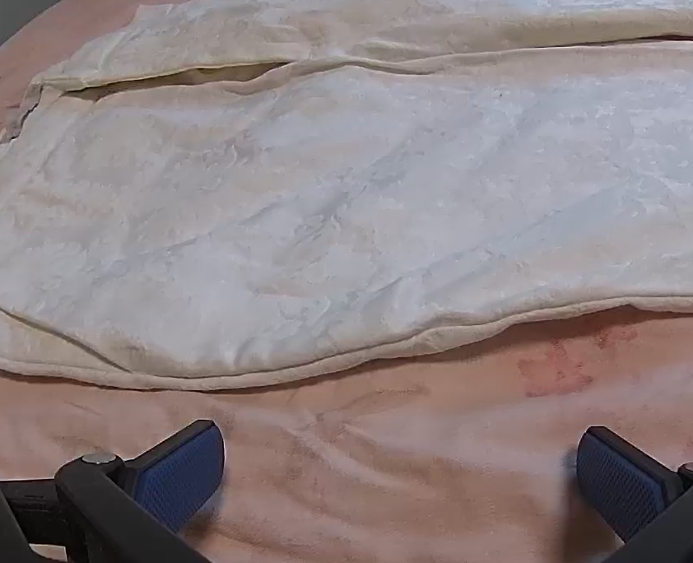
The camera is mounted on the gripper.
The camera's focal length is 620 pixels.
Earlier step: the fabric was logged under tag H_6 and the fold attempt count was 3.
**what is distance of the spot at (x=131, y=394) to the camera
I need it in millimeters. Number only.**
186

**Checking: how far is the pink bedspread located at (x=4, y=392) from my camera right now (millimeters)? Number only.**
197

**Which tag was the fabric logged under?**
H_6

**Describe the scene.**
A whitish, velvety piece of fabric lies loosely folded across a peach-pink cloth surface. The pink cloth has a reddish mark on it. Two black gripper fingers with blue textured pads reach in from the bottom of the view.

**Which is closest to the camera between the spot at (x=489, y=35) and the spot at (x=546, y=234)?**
spot at (x=546, y=234)

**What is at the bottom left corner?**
It is a black gripper finger with a blue textured pad.

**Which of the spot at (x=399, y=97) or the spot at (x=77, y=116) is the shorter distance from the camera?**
spot at (x=399, y=97)

